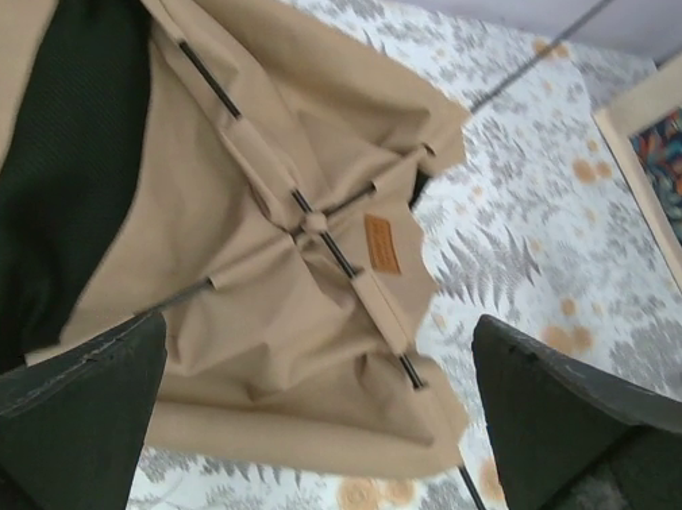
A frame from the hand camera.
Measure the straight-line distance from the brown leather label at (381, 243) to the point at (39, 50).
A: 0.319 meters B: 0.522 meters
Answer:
A
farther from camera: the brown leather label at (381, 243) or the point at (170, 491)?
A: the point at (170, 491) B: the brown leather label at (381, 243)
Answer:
B
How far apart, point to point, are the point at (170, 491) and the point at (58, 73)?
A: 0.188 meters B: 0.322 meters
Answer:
B
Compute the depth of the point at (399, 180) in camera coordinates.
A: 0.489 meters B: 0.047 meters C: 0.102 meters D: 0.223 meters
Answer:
A
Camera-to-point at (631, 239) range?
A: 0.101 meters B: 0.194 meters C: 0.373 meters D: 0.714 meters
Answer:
D
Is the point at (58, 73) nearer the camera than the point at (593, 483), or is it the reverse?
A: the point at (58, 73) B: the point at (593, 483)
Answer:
B
